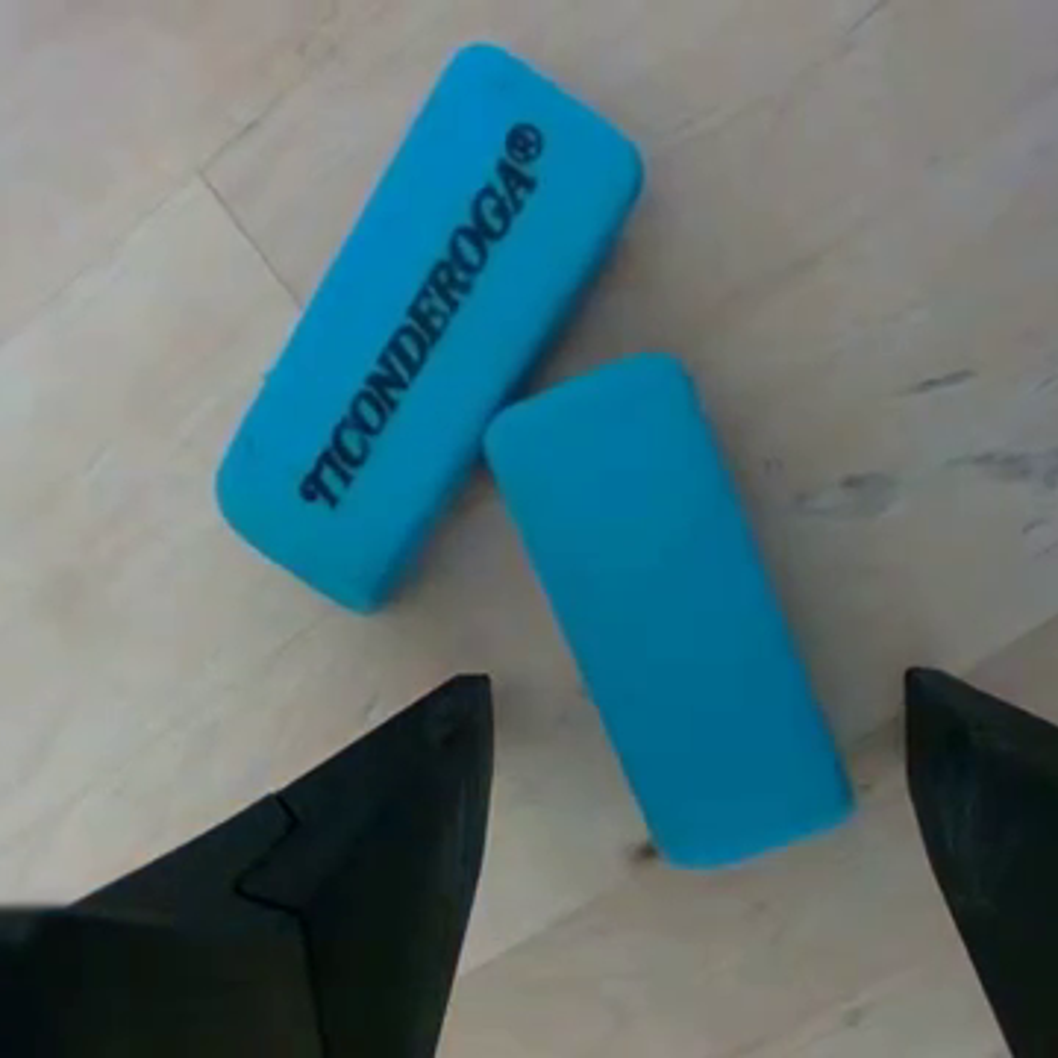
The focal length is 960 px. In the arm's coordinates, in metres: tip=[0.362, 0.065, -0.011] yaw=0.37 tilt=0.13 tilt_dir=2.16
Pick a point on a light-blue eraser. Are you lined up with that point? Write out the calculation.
Light-blue eraser: pixel (471, 254)
Going straight down, the gripper lands at: (695, 703)
Error right in the image: about -0.022 m
Error up in the image: about 0.049 m
Image right, in the arm's axes = (cos(yaw), sin(yaw)) = (cos(0.37), sin(0.37)) = (0.932, 0.362)
Image up, in the arm's axes = (-sin(yaw), cos(yaw)) = (-0.362, 0.932)
Move = error right * image right + error up * image up = -0.022 * (0.932, 0.362) + 0.049 * (-0.362, 0.932) = (-0.038, 0.038) m
Goal = tip + move = (0.362, 0.065) + (-0.038, 0.038) = (0.324, 0.103) m
Distance to move = sqrt((-0.038)^2 + 0.038^2) = 0.054 m
Lined up (within 0.02 m)? 0.054 >= 0.02, so no
